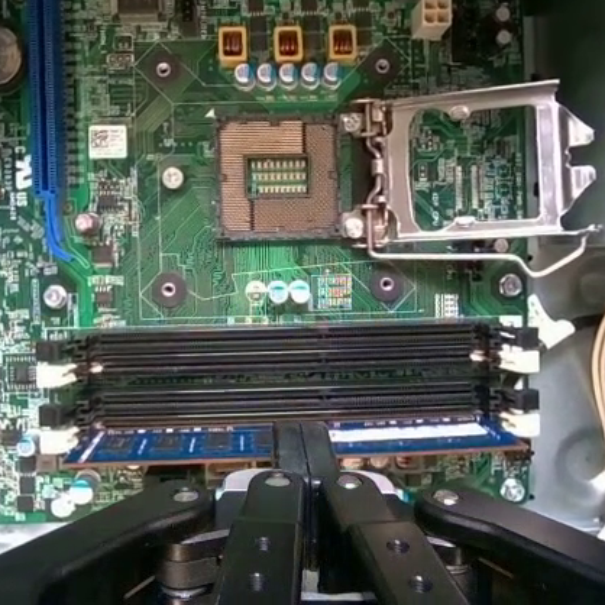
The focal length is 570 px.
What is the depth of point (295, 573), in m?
0.078
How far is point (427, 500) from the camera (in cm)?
10.7
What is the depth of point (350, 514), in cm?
10.0
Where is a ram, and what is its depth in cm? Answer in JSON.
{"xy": [172, 442], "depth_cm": 17.6}
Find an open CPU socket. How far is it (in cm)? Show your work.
Location: (274, 180)
Opposite edges: (277, 119), (277, 238)
Size in the image = 238 − 119 = 119 px
Actual size ≈ 4.1 cm
Depth = focal length × actual size ÷ size in the image = 570 × 4.1 ÷ 119 = 19.6 cm
